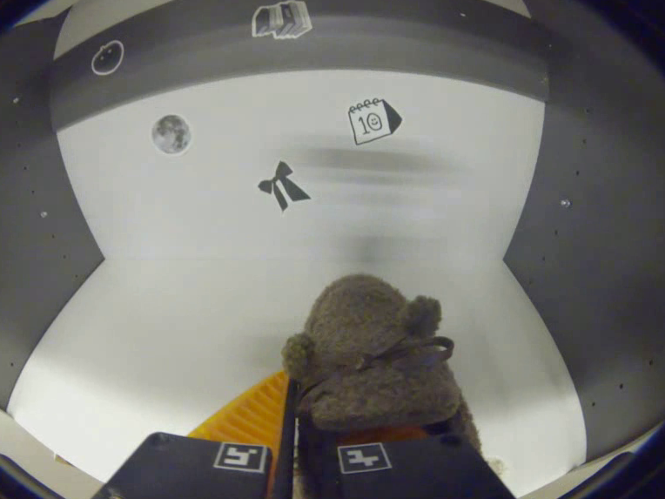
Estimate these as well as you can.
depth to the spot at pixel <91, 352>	0.167 metres
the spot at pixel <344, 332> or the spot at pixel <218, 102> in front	the spot at pixel <344, 332>
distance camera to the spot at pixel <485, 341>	0.198 metres
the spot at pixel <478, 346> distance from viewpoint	0.195 metres
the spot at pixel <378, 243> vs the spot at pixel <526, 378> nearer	the spot at pixel <526, 378>
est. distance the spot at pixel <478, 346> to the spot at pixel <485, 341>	0.010 metres
